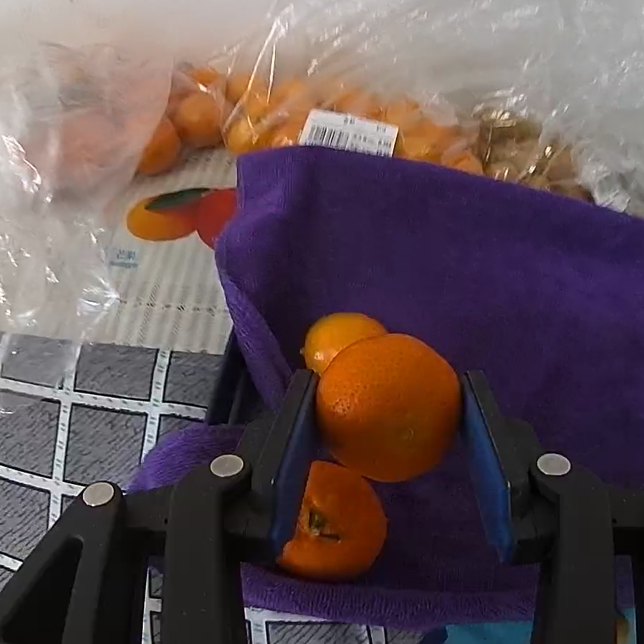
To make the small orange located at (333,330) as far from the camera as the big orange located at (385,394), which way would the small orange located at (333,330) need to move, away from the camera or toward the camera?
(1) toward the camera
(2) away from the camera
(1) toward the camera
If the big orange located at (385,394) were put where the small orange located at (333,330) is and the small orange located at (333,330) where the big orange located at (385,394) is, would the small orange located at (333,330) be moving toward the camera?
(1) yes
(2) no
(1) yes
